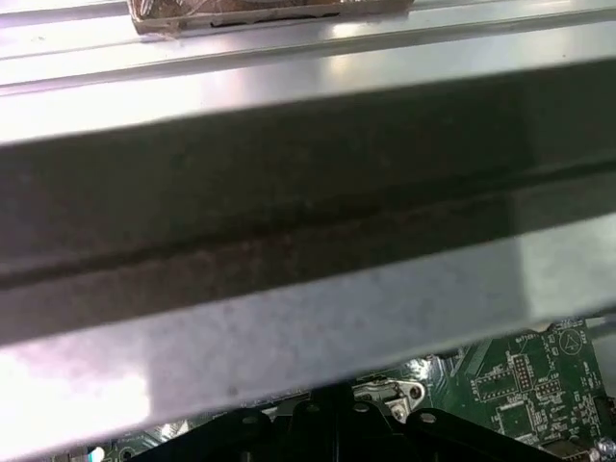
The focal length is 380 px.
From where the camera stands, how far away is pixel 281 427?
10.8cm

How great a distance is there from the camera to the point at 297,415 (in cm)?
10.7

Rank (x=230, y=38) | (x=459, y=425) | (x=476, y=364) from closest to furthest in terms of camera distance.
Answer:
(x=459, y=425) < (x=476, y=364) < (x=230, y=38)

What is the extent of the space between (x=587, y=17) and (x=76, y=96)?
0.312 meters

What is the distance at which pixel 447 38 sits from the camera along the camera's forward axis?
0.757 feet

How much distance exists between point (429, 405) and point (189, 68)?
0.692 feet

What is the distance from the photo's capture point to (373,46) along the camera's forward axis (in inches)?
8.80

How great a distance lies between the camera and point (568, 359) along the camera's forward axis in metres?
0.188

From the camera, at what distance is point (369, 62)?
0.222m

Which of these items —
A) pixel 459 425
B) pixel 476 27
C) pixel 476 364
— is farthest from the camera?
pixel 476 27

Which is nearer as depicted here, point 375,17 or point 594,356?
point 594,356

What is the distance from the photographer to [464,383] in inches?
7.06

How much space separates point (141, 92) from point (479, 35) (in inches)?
8.04

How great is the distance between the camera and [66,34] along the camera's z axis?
0.197 meters

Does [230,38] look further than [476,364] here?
Yes

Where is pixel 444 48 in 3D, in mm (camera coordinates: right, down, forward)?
(84, -114, 230)

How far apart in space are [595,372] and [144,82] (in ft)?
0.906

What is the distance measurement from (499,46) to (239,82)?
16.1 centimetres

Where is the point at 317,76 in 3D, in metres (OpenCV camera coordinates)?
(0.006, -0.091, 0.217)

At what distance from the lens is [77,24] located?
19.8 centimetres

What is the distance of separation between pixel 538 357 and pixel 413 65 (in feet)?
0.569

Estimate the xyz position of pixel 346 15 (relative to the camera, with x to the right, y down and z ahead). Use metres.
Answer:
(0.024, -0.130, 0.223)

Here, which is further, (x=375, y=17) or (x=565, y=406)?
(x=375, y=17)
